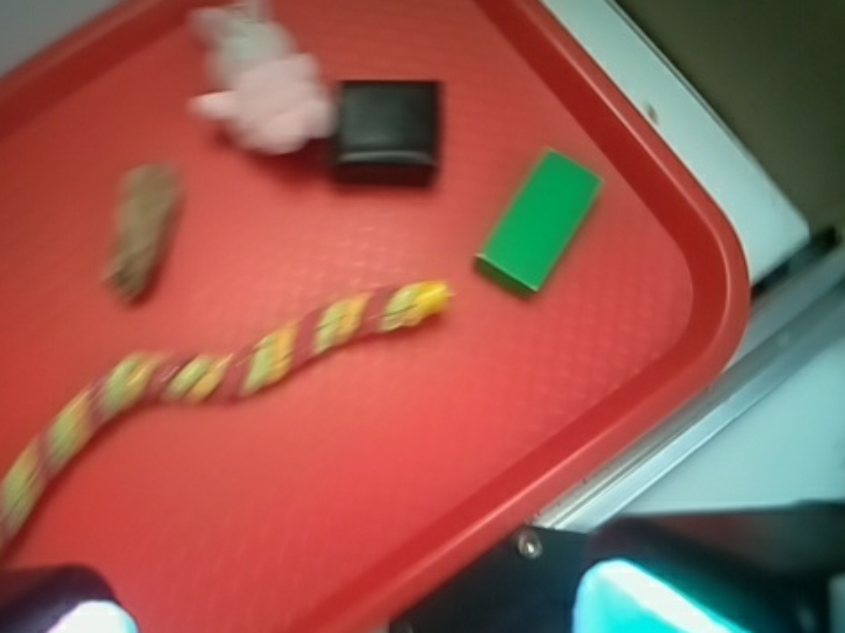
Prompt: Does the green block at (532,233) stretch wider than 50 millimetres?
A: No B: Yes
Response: A

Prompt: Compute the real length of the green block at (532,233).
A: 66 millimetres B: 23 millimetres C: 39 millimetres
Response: A

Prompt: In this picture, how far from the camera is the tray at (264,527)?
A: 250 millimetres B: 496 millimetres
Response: A

